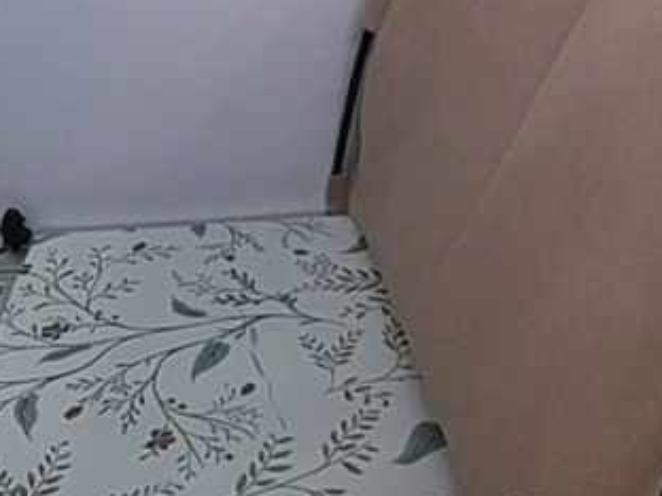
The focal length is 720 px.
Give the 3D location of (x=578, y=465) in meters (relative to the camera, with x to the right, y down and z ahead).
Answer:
(0.070, 0.060, 0.190)

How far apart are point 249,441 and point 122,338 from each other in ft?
0.342

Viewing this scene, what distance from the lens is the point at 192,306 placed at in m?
0.399

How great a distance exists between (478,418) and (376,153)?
0.691ft

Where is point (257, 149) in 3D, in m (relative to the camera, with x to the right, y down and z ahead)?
(-0.050, -0.067, 0.490)

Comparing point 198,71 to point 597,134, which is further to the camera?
point 198,71

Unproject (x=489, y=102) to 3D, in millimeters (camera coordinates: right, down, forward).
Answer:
(71, -63, 312)

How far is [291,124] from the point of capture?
484 millimetres

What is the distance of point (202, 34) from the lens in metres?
0.443

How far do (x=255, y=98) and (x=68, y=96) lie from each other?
126 millimetres

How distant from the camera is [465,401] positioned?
0.276m

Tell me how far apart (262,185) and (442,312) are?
8.90 inches

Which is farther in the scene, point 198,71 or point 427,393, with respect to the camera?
point 198,71

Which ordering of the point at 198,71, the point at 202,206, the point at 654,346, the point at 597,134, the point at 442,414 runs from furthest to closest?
the point at 202,206, the point at 198,71, the point at 442,414, the point at 597,134, the point at 654,346

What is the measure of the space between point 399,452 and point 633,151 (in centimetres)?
17.0

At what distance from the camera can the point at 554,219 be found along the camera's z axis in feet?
0.784

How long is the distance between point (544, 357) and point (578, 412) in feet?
0.099

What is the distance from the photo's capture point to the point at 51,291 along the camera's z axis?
40.9 cm

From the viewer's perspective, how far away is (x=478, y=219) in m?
0.296

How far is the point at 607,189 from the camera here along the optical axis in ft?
0.687

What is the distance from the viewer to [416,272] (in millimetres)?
354

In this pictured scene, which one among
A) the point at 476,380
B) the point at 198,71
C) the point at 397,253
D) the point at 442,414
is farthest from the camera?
the point at 198,71

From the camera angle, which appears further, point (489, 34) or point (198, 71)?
point (198, 71)
